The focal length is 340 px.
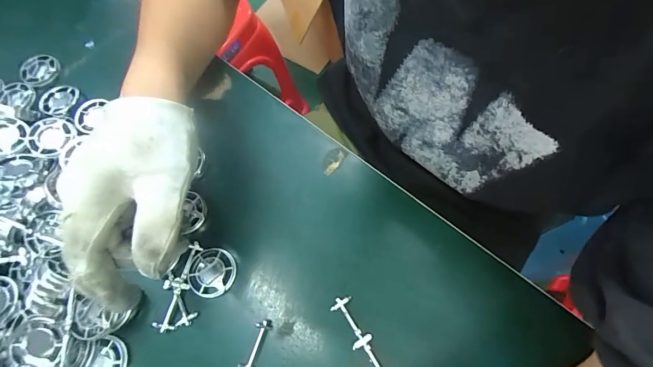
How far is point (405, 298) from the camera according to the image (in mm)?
318

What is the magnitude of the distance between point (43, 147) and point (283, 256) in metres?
0.246

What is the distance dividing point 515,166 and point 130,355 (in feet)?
1.104

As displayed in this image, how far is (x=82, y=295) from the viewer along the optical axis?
265 millimetres

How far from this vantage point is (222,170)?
1.110ft

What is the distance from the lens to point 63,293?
272 millimetres

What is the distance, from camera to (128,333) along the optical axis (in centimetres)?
27.9

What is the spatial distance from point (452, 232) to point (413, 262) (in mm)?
47

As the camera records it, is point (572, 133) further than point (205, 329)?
No

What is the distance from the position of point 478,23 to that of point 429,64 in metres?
0.068

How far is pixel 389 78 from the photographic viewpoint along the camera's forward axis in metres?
0.323

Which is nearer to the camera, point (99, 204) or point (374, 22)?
point (99, 204)

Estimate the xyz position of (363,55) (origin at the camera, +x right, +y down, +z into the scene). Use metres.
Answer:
(0.034, -0.118, 0.315)

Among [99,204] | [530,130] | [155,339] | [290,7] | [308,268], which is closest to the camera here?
[99,204]

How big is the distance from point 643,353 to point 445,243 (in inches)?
6.59

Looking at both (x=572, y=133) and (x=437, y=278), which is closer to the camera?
(x=572, y=133)

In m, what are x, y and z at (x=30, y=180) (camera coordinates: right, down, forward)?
(-0.262, -0.003, 0.311)

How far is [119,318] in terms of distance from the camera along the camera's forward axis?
0.262 meters

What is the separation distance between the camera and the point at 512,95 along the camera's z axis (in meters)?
0.241

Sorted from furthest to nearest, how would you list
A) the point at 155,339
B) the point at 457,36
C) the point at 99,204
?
the point at 155,339
the point at 457,36
the point at 99,204

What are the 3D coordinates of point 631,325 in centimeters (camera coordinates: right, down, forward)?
(14.9, 6.9, 16.5)

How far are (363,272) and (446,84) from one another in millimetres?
192

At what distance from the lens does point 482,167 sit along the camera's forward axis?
0.317 m
